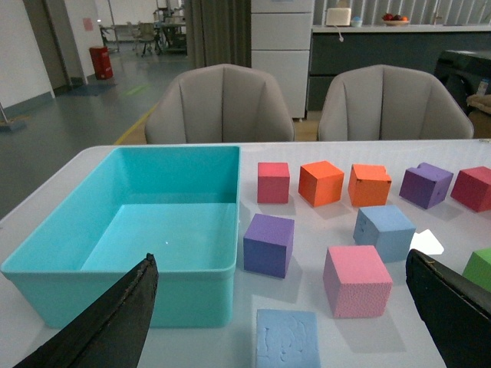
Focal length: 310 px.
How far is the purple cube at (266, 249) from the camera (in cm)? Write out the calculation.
Real span ≈ 8.1 cm
Opposite edges: (262, 273), (273, 216)
Span in pixels = √((273 − 262)² + (273 − 216)²) = 58 px
Distance = focal length × real span / span in pixels = 310 × 8.1 / 58 = 43.3 cm
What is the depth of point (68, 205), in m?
0.407
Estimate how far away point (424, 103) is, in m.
0.969
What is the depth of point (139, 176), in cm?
59.0
